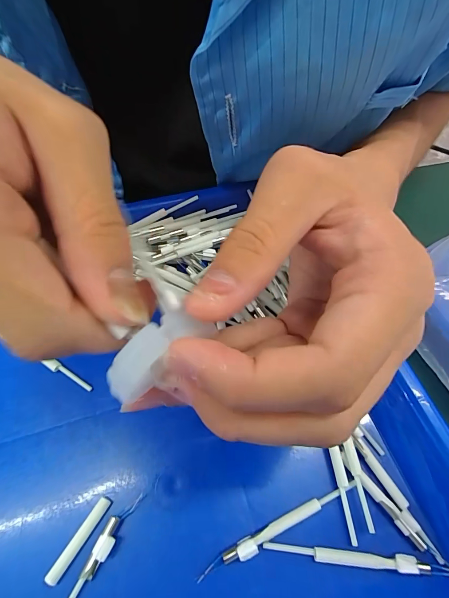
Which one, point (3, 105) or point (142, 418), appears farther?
point (142, 418)

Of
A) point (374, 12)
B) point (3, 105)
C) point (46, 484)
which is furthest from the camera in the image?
point (46, 484)

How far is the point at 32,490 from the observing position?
0.151 meters

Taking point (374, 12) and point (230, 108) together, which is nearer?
point (374, 12)

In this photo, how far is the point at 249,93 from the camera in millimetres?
149

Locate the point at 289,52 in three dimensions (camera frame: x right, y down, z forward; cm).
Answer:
(2.7, -10.2, 13.5)

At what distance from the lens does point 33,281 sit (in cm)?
8.3

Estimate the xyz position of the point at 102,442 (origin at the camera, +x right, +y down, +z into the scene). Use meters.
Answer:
(-0.061, 0.072, 0.162)

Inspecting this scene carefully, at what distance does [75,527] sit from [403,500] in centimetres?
14.8

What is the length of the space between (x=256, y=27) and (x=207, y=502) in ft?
0.675

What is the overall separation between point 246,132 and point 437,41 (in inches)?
3.58

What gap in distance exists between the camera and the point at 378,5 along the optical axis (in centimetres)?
12.4

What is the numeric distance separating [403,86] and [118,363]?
0.611 ft

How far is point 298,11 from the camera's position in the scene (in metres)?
0.126

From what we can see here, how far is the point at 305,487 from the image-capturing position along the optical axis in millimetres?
152

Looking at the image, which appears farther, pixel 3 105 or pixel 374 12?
pixel 374 12

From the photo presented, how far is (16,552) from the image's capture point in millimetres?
140

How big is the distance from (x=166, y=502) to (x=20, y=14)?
0.749 ft

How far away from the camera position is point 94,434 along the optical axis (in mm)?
164

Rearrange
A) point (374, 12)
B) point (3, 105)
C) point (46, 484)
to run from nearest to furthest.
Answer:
point (3, 105) < point (374, 12) < point (46, 484)

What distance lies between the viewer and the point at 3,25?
14.0cm

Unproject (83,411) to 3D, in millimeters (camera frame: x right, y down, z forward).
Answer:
(-73, 59, 169)

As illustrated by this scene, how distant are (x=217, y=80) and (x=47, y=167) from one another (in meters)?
0.091
